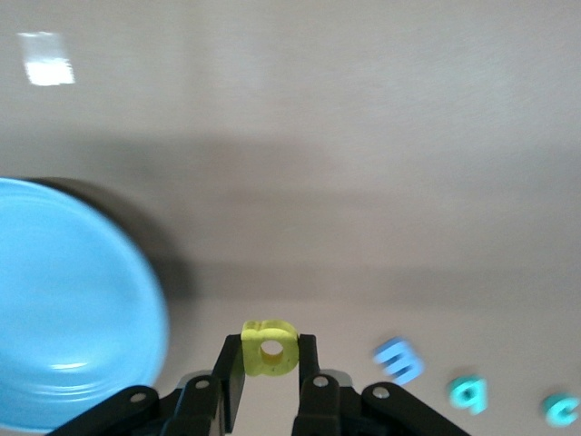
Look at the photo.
1. From this vantage point, how far off is the blue plate at (64, 309)? Roughly is fine. Reply in plain English.
Measured from the camera, the blue plate at (64, 309) is 0.27 meters away.
2. Point (516, 338) closer than 0.5 meters to the lens? (Y/N)
Y
3. what is distance between the blue plate at (64, 309) and point (211, 93)
Roughly is fine. Reply in plain English.
Between the blue plate at (64, 309) and point (211, 93), the distance is 0.20 meters.
4. Q: distance between point (554, 401) and point (562, 326)? Roughly is fine. Reply in plain English.
As the crow flies, point (554, 401) to point (562, 326) is 0.07 meters.
5. depth of point (203, 142)
Roughly is fine. Reply in plain English.
The camera sees point (203, 142) at a depth of 0.24 meters.
6. Is point (562, 326) or is point (211, 93) the farther one from the camera? Reply in plain English.
Between point (211, 93) and point (562, 326), the one that lies farther from the camera is point (562, 326).
7. What distance separates point (266, 227) from the camera? Roughly is fine. Reply in plain English.
From the lens, point (266, 227) is about 0.25 meters away.
8. Tell me how far into the scene point (554, 401) sits, measured from the camera. Roughly is fine. Reply in plain English.
From where the picture was taken, point (554, 401) is about 0.29 meters away.
